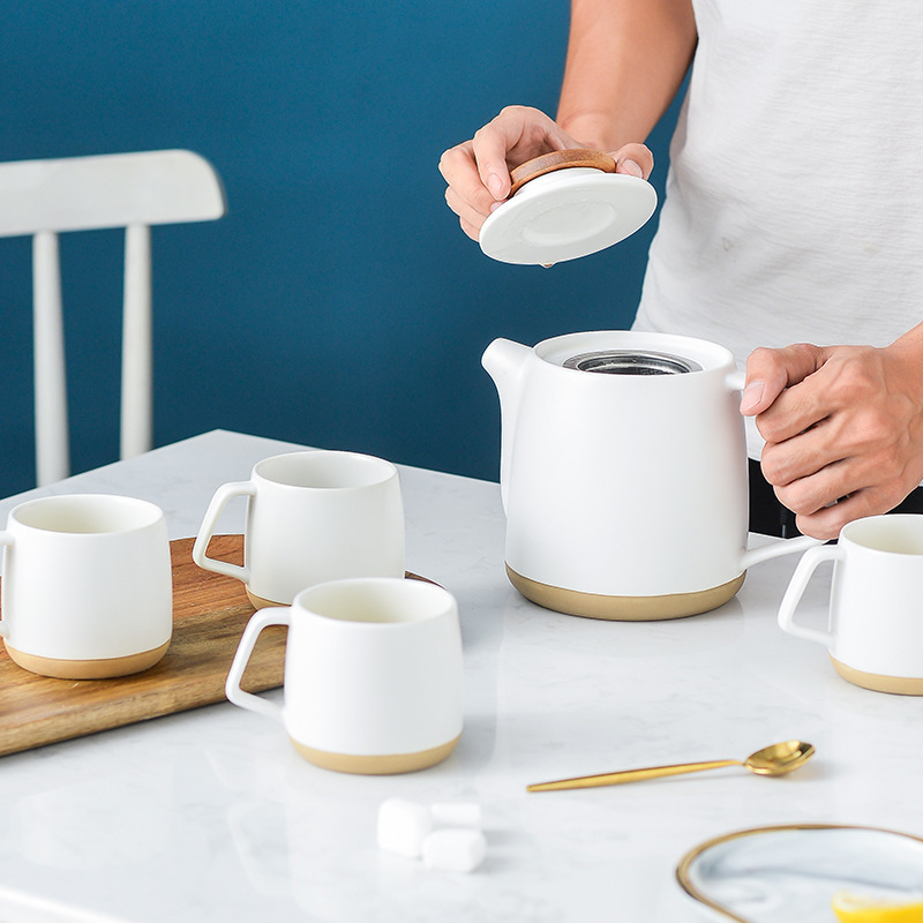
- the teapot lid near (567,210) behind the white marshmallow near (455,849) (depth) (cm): 31
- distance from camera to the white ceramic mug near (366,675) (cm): 91
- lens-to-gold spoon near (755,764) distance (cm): 95
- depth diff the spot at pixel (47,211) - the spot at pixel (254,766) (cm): 68
